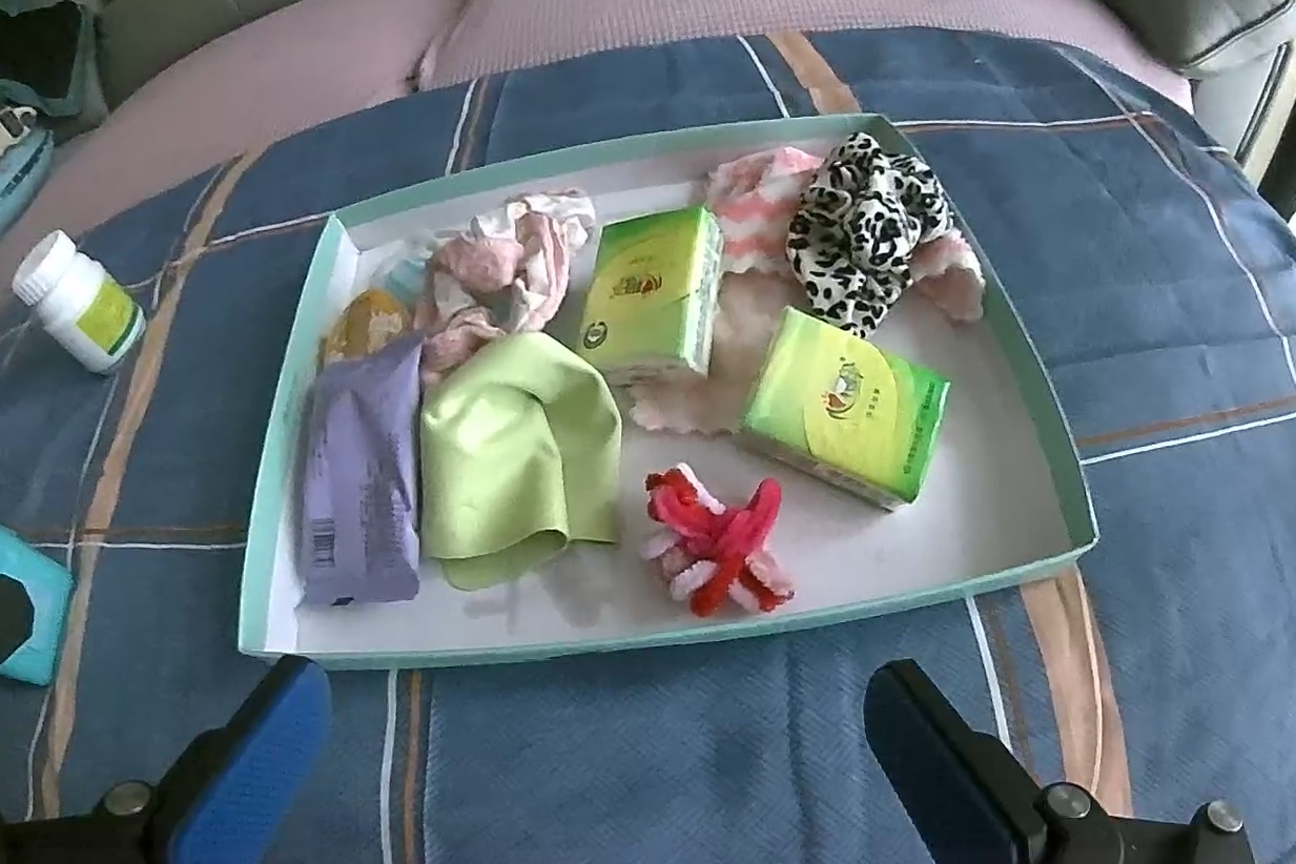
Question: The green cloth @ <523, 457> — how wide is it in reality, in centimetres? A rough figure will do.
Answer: 7 centimetres

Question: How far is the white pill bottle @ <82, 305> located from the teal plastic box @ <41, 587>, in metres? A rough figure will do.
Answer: 0.18 metres

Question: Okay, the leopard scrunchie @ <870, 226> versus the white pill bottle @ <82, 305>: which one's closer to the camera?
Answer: The leopard scrunchie

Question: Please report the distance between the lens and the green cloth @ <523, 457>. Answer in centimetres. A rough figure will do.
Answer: 23 centimetres

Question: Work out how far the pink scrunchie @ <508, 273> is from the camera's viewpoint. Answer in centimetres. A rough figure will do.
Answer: 22 centimetres

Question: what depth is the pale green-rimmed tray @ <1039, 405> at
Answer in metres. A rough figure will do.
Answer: 0.19 metres

